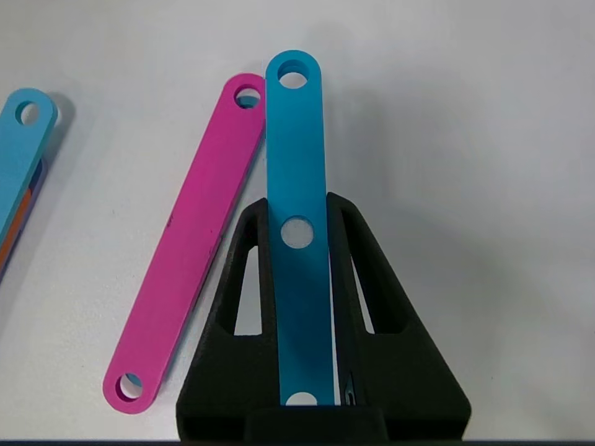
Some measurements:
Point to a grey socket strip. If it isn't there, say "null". null
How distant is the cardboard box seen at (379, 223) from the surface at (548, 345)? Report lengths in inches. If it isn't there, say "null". null
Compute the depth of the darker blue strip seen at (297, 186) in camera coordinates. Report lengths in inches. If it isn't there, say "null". 4.9 inches
